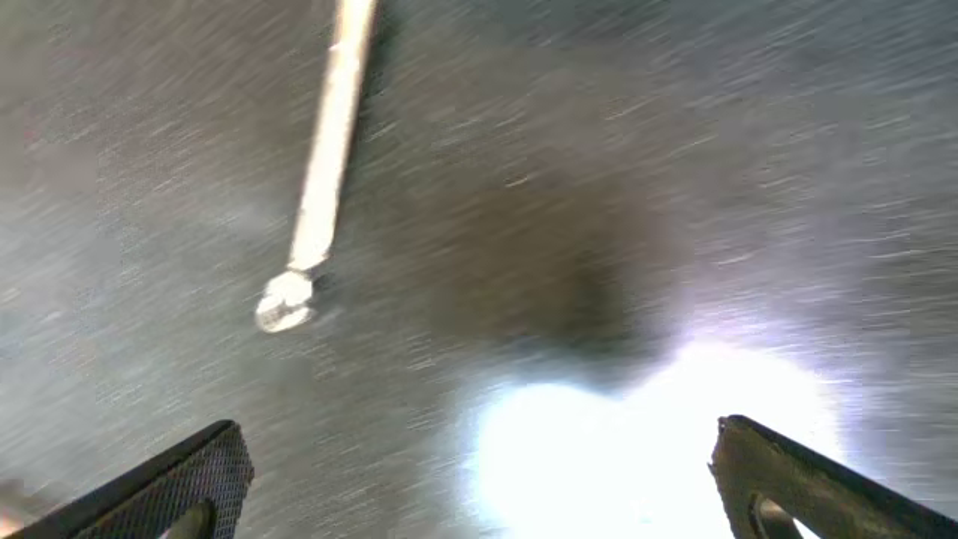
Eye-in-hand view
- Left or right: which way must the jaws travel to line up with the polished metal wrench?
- left
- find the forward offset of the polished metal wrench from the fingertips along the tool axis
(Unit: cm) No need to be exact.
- 13 centimetres
